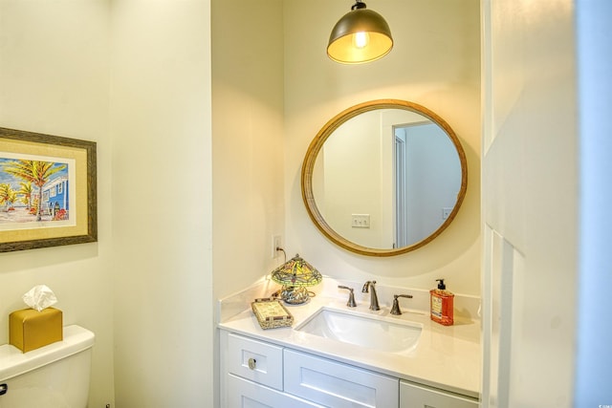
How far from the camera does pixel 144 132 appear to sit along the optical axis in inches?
52.4

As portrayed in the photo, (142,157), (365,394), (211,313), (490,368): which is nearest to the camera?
(490,368)

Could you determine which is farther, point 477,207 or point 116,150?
point 116,150

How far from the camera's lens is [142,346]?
4.37 ft

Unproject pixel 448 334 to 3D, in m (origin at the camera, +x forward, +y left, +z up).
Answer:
(1.06, -0.55, -0.51)

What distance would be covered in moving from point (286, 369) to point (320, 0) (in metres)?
1.82

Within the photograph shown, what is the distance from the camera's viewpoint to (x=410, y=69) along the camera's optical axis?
51.4 inches

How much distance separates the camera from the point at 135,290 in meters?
1.36

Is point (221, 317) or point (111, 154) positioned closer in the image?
point (221, 317)

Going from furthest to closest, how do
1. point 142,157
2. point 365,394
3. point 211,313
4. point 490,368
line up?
point 142,157 > point 211,313 > point 365,394 > point 490,368

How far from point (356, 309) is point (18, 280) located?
4.76 ft

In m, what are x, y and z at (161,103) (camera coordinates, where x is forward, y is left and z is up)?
(1.27, 0.67, 0.47)

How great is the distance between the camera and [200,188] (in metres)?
1.15

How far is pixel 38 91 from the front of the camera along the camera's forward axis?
119 cm

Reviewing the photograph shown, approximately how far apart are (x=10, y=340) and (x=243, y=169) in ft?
3.77

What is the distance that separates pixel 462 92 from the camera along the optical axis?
121 cm

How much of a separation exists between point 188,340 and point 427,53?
1.68 m

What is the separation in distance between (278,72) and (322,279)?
1.20m

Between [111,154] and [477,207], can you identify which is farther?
[111,154]

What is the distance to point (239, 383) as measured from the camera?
1.10 m

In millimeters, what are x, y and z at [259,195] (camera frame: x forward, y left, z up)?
(1417, 240, 45)

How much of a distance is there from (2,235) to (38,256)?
0.50 feet

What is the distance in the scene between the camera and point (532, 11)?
0.23m
